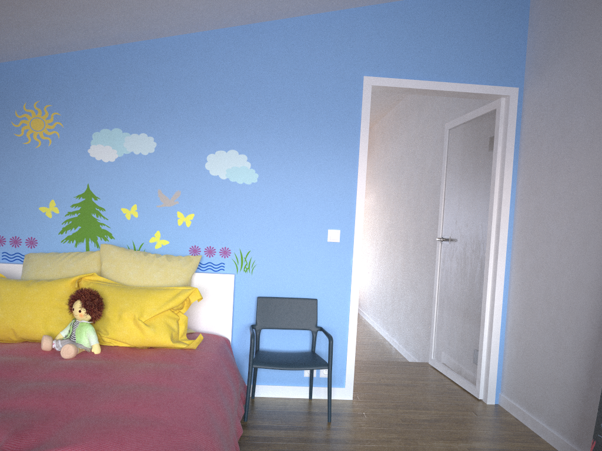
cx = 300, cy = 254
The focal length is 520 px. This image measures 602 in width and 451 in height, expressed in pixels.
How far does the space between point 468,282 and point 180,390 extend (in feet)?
8.16

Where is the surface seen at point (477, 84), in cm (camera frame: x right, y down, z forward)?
(116, -111, 341)

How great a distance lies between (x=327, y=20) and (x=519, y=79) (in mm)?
1323

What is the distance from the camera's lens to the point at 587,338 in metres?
2.63

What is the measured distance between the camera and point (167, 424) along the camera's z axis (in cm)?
176

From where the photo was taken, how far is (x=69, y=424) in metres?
1.70

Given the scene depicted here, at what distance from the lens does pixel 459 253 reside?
4.05 metres

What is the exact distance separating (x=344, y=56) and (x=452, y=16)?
29.7 inches

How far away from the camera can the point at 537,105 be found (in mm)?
3246

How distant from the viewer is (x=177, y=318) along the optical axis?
278 centimetres

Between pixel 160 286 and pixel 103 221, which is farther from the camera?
pixel 103 221

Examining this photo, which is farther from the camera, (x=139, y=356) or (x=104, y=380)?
(x=139, y=356)

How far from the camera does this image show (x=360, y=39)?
3.35 m

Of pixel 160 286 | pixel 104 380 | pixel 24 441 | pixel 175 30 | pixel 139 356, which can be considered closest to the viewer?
pixel 24 441

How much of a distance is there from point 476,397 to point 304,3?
2.83 metres

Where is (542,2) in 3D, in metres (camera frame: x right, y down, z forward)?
(1.51, -1.58, 3.26)

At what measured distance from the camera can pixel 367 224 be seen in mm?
8541

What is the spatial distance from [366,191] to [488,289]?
5.39 meters

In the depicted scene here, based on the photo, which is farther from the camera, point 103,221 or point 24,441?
point 103,221

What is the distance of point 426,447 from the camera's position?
277 centimetres

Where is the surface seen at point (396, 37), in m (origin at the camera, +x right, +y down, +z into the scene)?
(0.62, -1.40, 3.37)

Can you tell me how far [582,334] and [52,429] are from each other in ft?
8.07

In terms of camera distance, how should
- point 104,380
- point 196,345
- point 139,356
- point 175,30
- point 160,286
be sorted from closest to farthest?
point 104,380 → point 139,356 → point 196,345 → point 160,286 → point 175,30
